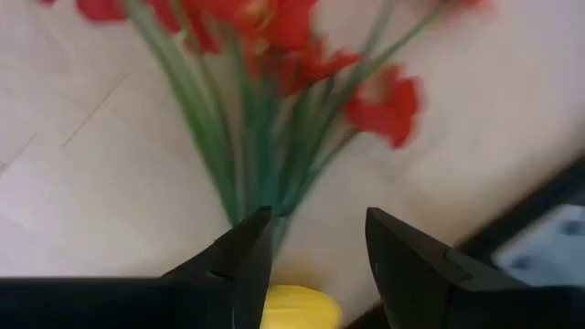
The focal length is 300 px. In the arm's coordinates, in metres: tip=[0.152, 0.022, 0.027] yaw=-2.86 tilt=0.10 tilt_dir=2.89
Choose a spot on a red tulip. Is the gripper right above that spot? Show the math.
Red tulip: at (385, 118)
Where the gripper would land: (305, 162)
Error right in the picture: about 0.041 m
Error up in the picture: about 0.023 m
Picture right, in the arm's axes = (cos(yaw), sin(yaw)) = (cos(-2.86), sin(-2.86)) = (-0.961, -0.278)
Picture up, in the arm's axes = (-sin(yaw), cos(yaw)) = (0.278, -0.961)
Move = error right * picture right + error up * picture up = 0.041 * (-0.961, -0.278) + 0.023 * (0.278, -0.961) = (-0.033, -0.034) m
Target = tip + move = (0.152, 0.022) + (-0.033, -0.034) = (0.119, -0.012) m
Length of the move = sqrt((-0.033)^2 + (-0.034)^2) = 0.047 m
Lined up (within 0.02 m)? 0.047 >= 0.02, so no
